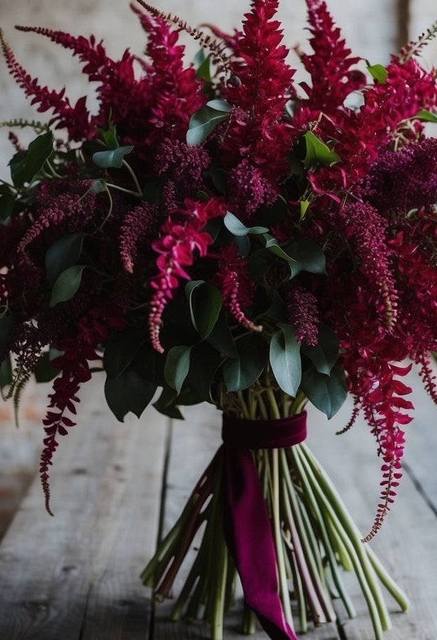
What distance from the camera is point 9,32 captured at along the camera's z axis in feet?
11.0

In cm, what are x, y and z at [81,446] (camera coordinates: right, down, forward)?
(-31, 29, 191)

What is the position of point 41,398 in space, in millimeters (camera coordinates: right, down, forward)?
(-750, 333, 3540)

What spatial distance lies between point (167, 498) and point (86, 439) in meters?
0.45

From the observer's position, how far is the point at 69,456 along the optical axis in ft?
6.01

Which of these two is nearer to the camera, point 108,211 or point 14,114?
point 108,211

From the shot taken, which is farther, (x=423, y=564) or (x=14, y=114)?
(x=14, y=114)

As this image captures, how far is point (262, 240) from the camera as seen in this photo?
0.86 meters

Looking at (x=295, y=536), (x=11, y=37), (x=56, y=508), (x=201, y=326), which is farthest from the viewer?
(x=11, y=37)

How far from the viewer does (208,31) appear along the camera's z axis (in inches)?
143

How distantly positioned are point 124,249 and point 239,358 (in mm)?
189

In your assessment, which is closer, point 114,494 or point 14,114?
point 114,494

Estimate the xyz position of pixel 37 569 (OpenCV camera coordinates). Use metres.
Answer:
(-0.27, 0.38, 1.28)

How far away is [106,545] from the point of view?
1.36m

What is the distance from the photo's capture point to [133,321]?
913 mm

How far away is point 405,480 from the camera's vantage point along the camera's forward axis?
1.63m

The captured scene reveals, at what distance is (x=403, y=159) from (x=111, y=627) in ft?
2.31

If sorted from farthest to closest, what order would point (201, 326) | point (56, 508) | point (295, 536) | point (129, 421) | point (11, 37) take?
point (11, 37), point (129, 421), point (56, 508), point (295, 536), point (201, 326)

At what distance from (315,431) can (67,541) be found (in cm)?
80

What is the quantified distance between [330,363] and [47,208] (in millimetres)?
322

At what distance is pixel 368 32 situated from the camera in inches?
134

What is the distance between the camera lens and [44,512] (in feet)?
4.96

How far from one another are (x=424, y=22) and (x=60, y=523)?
276 centimetres
